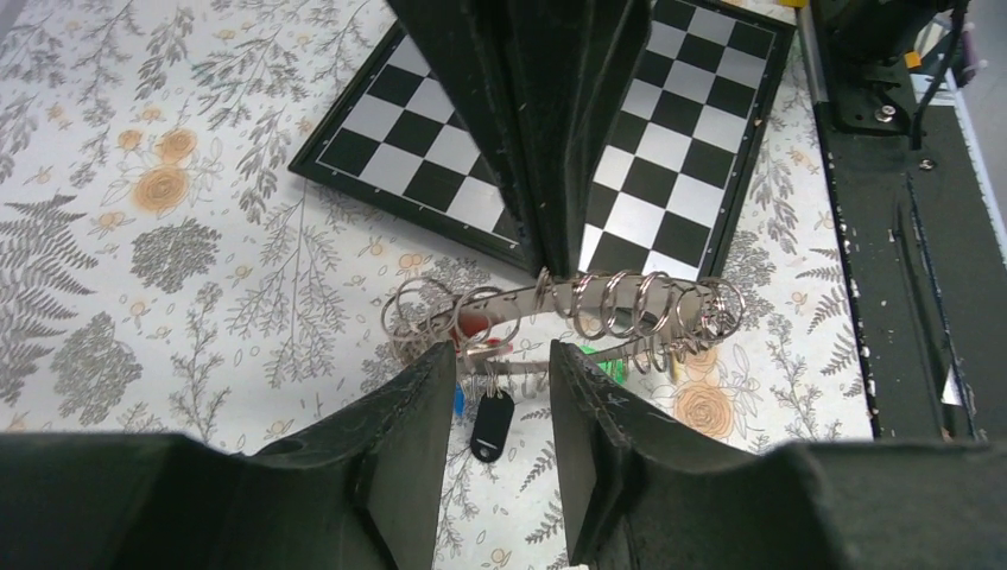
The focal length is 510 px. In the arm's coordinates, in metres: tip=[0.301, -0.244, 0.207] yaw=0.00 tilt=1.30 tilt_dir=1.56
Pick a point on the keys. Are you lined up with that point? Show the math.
Keys: at (491, 426)
Where the gripper would land, going straight down: (498, 443)
Error right in the picture ~ -0.005 m
Error up in the picture ~ 0.010 m
Picture right, in the arm's axes = (cos(yaw), sin(yaw)) = (cos(0.00), sin(0.00)) = (1.000, 0.000)
Picture up, in the arm's axes = (-sin(yaw), cos(yaw)) = (0.000, 1.000)
Move = error right * picture right + error up * picture up = -0.005 * (1.000, 0.000) + 0.010 * (0.000, 1.000) = (-0.005, 0.010) m
New position = tip + move = (0.301, -0.244) + (-0.005, 0.010) = (0.296, -0.234) m
Distance to move = sqrt((-0.005)**2 + 0.010**2) = 0.011 m
Lined up (within 0.02 m)? 0.011 < 0.02, so yes
